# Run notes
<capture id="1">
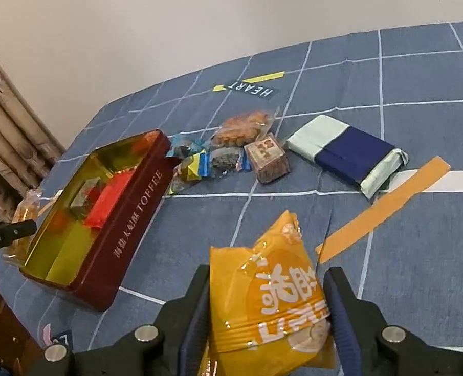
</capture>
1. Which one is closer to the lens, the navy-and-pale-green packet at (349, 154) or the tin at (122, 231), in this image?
navy-and-pale-green packet
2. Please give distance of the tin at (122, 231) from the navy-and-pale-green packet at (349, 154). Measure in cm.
24.5
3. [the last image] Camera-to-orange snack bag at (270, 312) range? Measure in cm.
9.3
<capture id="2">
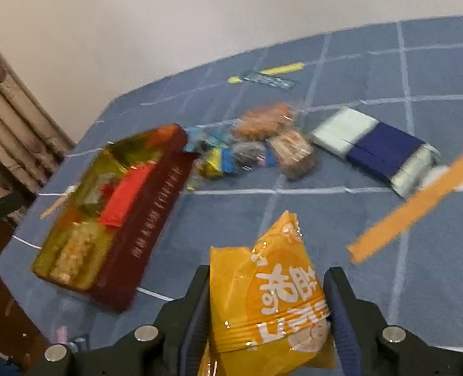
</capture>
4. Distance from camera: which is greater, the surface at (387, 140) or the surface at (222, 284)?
surface at (387, 140)
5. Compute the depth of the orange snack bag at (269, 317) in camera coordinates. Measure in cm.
9.2
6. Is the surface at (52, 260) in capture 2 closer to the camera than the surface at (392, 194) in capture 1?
no
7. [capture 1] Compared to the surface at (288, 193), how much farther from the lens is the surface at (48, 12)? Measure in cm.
39.0
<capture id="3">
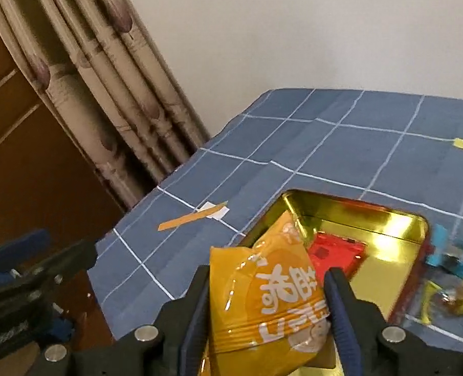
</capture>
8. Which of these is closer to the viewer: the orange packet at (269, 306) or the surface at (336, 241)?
orange packet at (269, 306)
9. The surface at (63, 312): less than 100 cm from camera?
no
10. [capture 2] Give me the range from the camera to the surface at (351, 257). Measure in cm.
21.4
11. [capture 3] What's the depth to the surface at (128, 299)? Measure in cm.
42.7
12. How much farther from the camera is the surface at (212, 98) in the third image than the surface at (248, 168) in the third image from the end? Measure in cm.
68.1
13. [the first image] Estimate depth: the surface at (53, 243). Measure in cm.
41.2
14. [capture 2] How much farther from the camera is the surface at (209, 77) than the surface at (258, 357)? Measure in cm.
51.1
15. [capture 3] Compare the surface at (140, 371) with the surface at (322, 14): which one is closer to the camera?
surface at (140, 371)
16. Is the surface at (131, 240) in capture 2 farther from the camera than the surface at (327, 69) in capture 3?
no
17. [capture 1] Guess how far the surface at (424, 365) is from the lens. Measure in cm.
5.5
